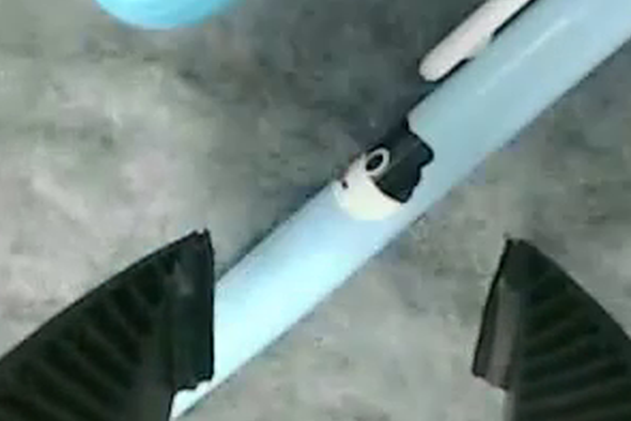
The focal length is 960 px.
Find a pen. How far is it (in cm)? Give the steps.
Pixel: (537, 56)
Edges: (478, 12), (554, 101)
Apparent size = sqrt((554 - 478)^2 + (101 - 12)^2) = 117 px
True size: about 1.5 cm
Depth = focal length * true size / apparent size = 960 * 1.5 / 117 = 12.3 cm
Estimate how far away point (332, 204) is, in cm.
12.7
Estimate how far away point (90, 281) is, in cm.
13.9
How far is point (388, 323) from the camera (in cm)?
14.1
